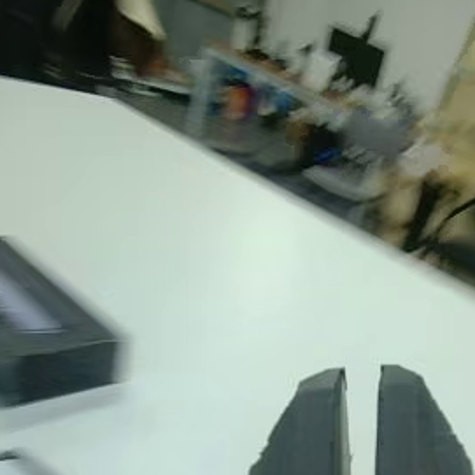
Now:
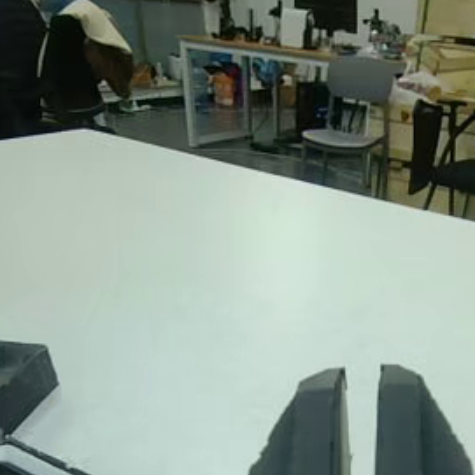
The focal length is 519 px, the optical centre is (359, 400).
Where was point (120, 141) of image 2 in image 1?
[141, 119]
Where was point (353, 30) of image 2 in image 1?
[370, 94]
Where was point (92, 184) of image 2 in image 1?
[117, 156]
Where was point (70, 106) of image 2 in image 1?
[83, 69]
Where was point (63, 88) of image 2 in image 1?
[82, 53]
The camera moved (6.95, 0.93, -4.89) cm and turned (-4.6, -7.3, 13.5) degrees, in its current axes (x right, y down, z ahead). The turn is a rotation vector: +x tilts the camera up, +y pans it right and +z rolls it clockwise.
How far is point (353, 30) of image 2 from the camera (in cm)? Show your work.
In image 1: (370, 94)
Lens distortion: small
With the camera's turn undone = (370, 94) rotated by (4.6, 7.3, -13.5) degrees = (357, 33)
Shift in x = 357 − 353 = 4 px, too small to triangulate
Depth by eye ≈ 391.1 cm
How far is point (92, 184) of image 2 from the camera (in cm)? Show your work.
In image 1: (117, 156)
Lens distortion: small
With the camera's turn undone = (117, 156) rotated by (4.6, 7.3, -13.5) degrees = (133, 175)
Shift in x = 133 − 92 = 41 px
Pixels from centre = 133 − 359 = -226 px
Depth = (focal length × move right − pixels from centre × move ahead) / shift = (519 × 6.95 − (-226) × (-4.89)) / 41 = (3607.05 − 1105.14) / 41 = 2501.91 / 41 = 61.0 cm
